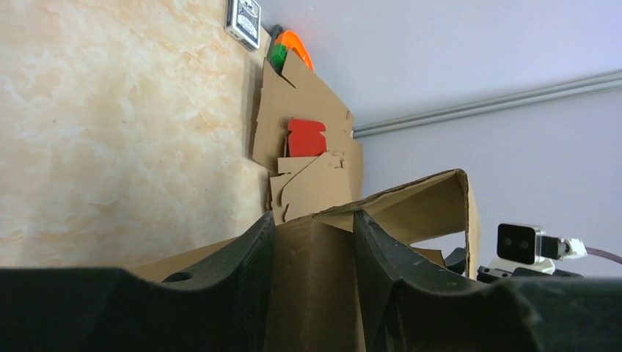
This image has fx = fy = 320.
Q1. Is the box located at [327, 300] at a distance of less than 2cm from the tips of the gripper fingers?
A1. no

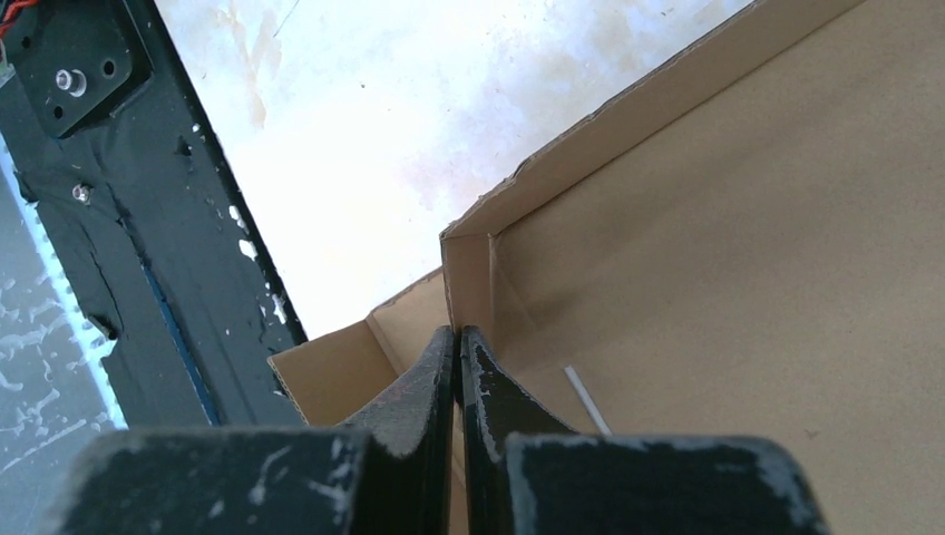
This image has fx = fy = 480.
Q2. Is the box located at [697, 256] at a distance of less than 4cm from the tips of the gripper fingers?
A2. no

